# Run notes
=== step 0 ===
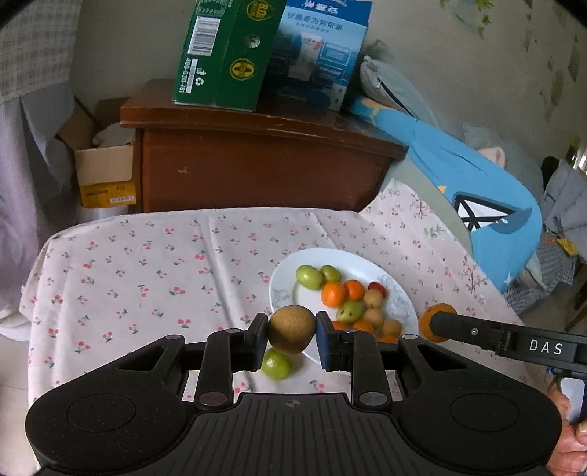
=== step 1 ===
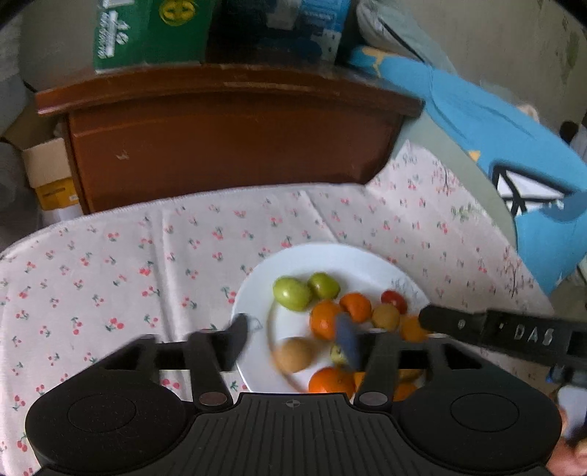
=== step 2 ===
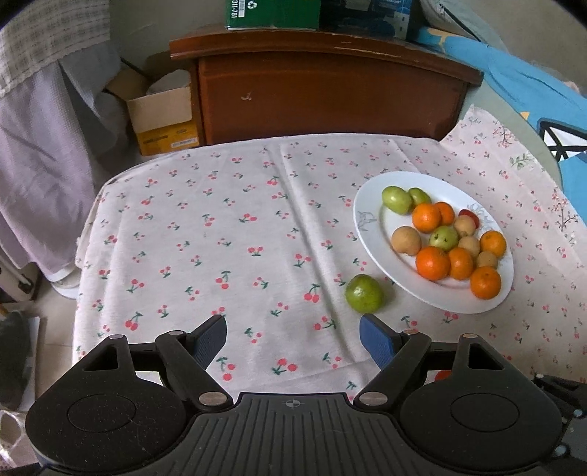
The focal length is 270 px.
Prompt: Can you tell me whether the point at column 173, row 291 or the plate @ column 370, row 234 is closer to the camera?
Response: The point at column 173, row 291

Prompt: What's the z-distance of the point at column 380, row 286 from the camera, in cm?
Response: Around 21.1 cm

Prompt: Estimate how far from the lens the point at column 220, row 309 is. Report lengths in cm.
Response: Around 21.1 cm

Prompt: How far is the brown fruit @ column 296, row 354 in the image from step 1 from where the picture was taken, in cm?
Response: Around 18.8 cm

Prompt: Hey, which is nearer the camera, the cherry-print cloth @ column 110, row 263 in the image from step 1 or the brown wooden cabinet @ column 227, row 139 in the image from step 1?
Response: The cherry-print cloth

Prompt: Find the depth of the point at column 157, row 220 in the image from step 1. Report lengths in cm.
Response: Around 28.3 cm

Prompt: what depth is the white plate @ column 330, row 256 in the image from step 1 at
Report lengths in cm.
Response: Around 28.5 cm

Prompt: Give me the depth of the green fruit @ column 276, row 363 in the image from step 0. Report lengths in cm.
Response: Around 23.9 cm

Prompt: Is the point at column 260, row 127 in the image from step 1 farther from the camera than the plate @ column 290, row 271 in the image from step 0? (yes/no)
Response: No

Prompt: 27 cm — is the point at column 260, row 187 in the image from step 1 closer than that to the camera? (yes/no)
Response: No

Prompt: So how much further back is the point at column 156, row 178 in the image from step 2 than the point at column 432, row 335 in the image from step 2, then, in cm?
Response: Around 10.9 cm

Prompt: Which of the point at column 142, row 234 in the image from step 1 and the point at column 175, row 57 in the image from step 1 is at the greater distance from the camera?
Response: The point at column 142, row 234 in the image from step 1

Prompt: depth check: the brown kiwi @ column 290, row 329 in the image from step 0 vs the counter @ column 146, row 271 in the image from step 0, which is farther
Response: The counter

